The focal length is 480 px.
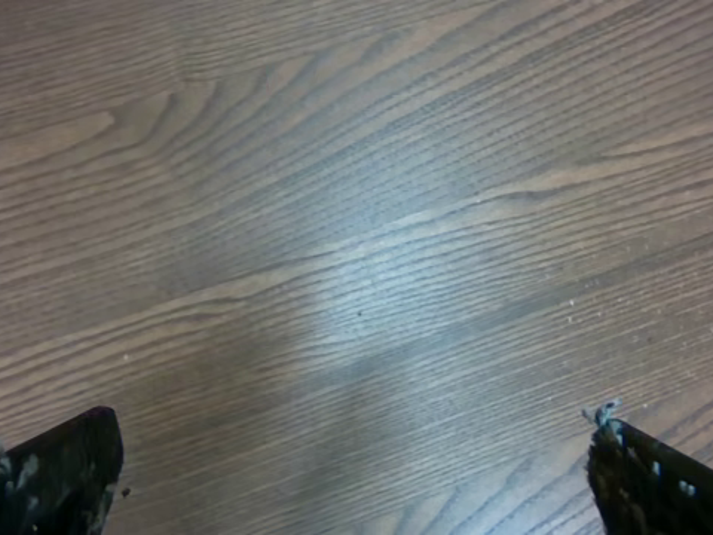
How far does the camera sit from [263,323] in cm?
28.8

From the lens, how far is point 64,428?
0.266ft

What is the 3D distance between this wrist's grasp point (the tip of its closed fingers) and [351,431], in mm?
200

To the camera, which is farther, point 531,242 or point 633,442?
point 531,242

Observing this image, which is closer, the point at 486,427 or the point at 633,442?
the point at 633,442

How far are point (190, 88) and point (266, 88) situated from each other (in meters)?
0.046

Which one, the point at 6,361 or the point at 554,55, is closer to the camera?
the point at 6,361

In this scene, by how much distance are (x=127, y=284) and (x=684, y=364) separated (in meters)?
0.352

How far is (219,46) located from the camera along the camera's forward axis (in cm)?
30.4

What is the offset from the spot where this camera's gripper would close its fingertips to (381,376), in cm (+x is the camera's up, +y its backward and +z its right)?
(-3.2, -19.5, 1.4)

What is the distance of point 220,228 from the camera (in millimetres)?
292

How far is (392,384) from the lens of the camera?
290 mm

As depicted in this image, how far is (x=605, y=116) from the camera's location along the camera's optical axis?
320 mm

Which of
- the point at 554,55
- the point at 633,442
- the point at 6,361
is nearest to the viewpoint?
the point at 633,442

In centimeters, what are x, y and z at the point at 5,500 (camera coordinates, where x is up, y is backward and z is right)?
(-3.2, -6.6, -4.8)

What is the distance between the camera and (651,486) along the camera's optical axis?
75 millimetres

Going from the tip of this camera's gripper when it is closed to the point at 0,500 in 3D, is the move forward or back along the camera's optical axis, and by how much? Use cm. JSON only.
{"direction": "back", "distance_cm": 3.0}

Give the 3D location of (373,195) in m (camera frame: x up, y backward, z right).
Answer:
(0.045, -0.302, 0.011)

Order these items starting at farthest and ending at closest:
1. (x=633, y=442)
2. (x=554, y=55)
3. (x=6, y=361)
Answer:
1. (x=554, y=55)
2. (x=6, y=361)
3. (x=633, y=442)

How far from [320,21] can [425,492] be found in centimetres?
30.1

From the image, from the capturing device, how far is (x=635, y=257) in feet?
1.022

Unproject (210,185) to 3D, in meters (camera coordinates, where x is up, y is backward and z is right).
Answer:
(0.050, -0.294, -0.089)

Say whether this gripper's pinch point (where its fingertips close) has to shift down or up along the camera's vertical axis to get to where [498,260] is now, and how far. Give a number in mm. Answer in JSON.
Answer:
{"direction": "up", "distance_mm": 38}

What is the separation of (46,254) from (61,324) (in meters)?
0.042

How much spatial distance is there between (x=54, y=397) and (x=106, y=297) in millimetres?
62

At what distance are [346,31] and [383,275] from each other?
0.525ft

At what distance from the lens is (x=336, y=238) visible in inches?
11.69
